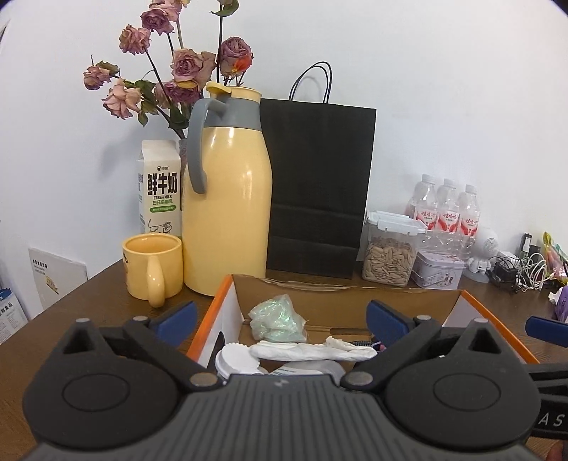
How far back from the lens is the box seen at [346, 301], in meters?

0.321 m

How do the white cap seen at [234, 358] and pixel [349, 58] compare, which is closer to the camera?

the white cap seen at [234, 358]

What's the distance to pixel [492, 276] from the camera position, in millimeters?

537 mm

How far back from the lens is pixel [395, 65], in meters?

0.485 m

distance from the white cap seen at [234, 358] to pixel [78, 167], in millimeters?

801 mm

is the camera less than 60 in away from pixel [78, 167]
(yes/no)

yes

